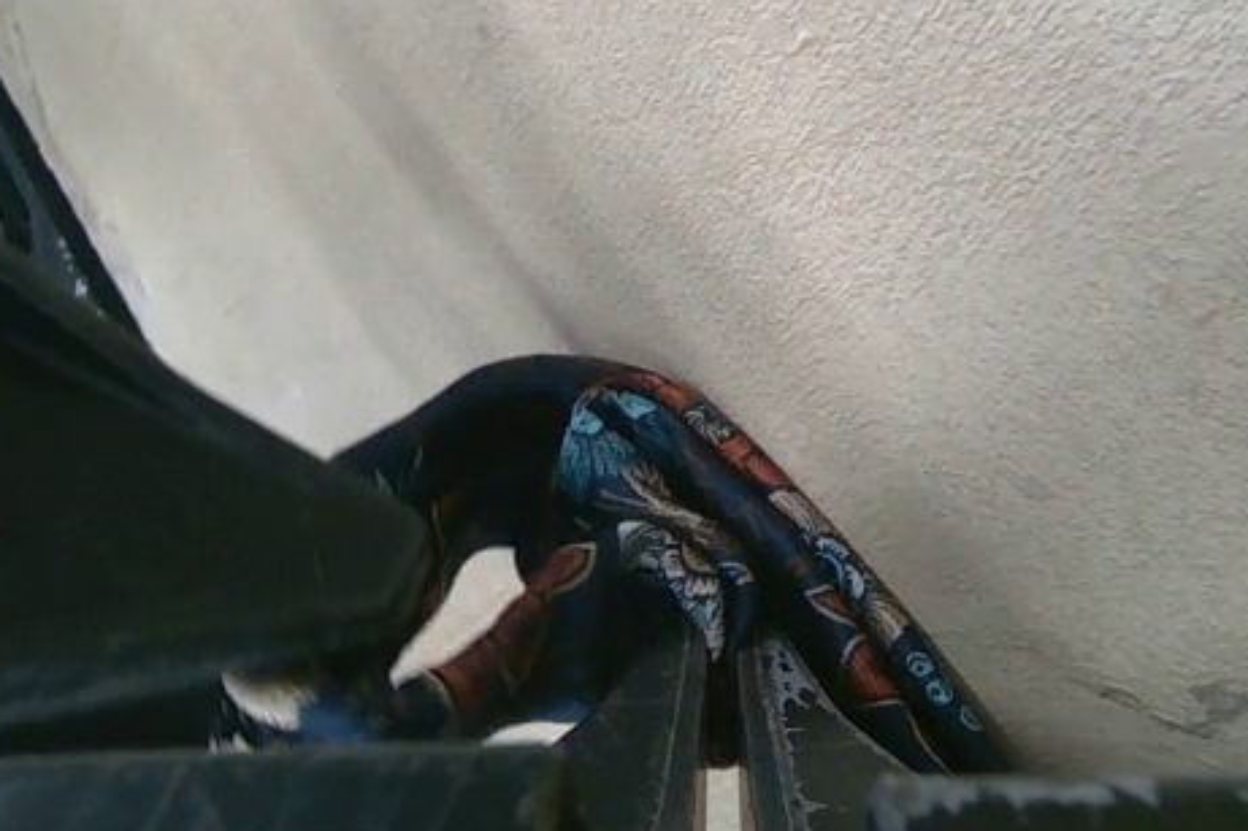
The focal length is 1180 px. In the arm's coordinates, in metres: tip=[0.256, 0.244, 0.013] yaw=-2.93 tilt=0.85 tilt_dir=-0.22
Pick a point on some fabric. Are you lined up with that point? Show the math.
Fabric: at (569, 458)
Where the gripper would land, going straight down: (784, 592)
Offset right in the image ≈ -0.017 m
Offset up in the image ≈ 0.021 m
Image right, in the arm's axes = (cos(yaw), sin(yaw)) = (cos(-2.93), sin(-2.93)) = (-0.978, -0.210)
Image up, in the arm's axes = (-sin(yaw), cos(yaw)) = (0.210, -0.978)
Move = offset right × image right + offset up × image up = -0.017 × (-0.978, -0.210) + 0.021 × (0.210, -0.978) = (0.021, -0.017) m
Target = tip + move = (0.256, 0.244) + (0.021, -0.017) = (0.277, 0.227) m
Distance to move = √(0.021² + (-0.017)²) = 0.027 m
Lined up (within 0.02 m)? 0.027 ≥ 0.02, so no
